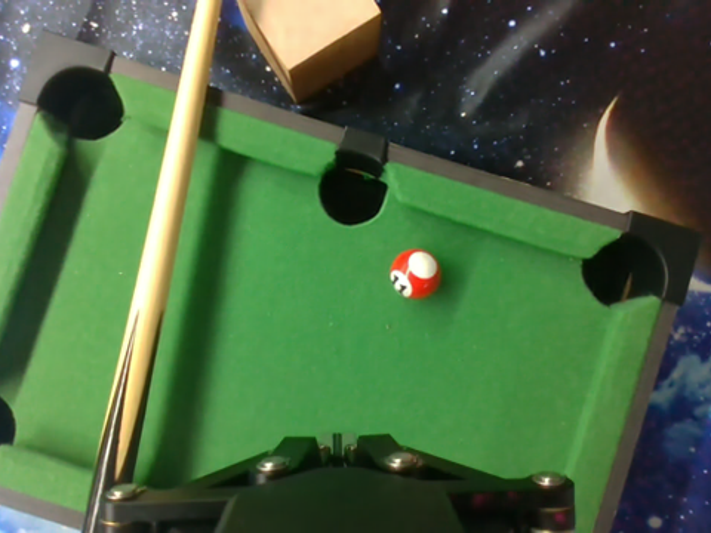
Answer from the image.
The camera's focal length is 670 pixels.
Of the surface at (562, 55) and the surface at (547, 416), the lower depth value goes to the surface at (547, 416).
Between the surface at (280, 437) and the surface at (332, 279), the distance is 8.4 centimetres.
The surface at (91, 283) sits 34.1 centimetres from the camera.
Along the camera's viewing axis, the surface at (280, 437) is 34.0 centimetres out.
